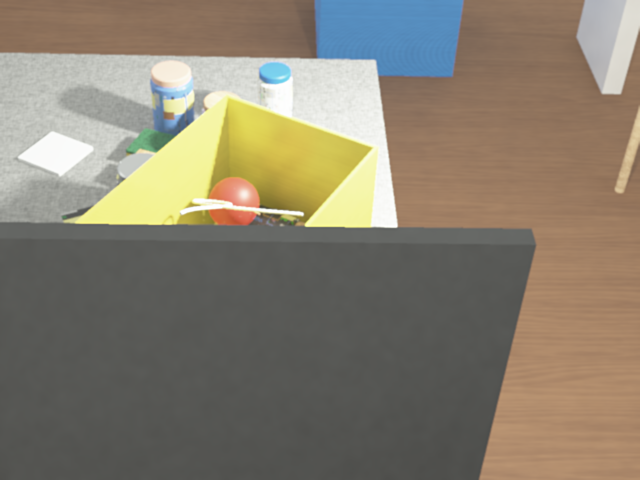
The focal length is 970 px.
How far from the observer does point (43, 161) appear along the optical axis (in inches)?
66.73

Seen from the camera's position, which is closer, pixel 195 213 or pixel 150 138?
pixel 195 213

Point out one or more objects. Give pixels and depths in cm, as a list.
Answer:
- tile (55,153): 171.4 cm

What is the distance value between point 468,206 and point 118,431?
2.04 metres

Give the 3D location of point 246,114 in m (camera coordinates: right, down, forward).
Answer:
(-0.112, -0.192, 1.483)

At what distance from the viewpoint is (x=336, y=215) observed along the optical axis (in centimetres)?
133.9

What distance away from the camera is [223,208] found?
4.714 ft

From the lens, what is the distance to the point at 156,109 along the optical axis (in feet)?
5.67

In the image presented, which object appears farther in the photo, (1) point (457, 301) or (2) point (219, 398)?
(2) point (219, 398)

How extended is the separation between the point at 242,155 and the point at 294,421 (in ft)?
2.30

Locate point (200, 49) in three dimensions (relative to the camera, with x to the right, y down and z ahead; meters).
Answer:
(-0.426, -0.678, 3.457)

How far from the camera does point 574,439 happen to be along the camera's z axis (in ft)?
7.25

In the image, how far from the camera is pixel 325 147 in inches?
56.79

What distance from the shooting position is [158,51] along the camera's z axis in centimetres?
343.6

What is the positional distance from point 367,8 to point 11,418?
2512 millimetres

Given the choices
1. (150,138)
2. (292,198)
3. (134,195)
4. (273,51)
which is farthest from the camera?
(273,51)

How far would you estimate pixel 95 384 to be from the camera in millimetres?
875

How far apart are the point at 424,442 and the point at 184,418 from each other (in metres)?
0.23
